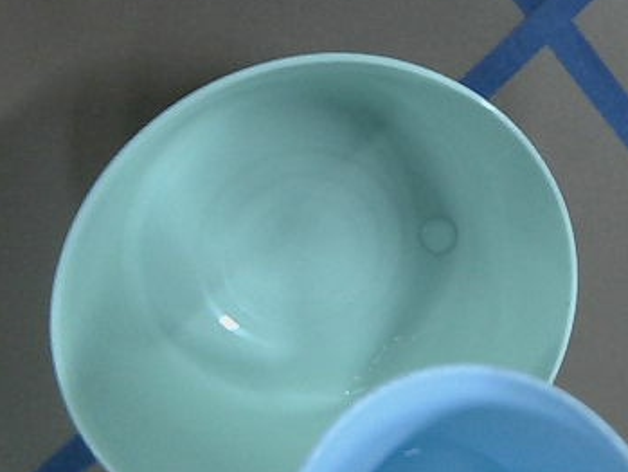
Prompt: Determine the distance from point (339, 99) to point (65, 85). Measure in millimetres.
Response: roughly 66 mm

Prompt: Next, the distance between point (594, 33) and point (49, 181). Measure in millimetres.
Response: I'd say 151 mm.

Prompt: What's the depth to point (65, 85) in millimetres?
Response: Approximately 207 mm.

Prompt: How far into the scene is point (339, 99), counting from the camera in millimetres?
Response: I'd estimate 209 mm.

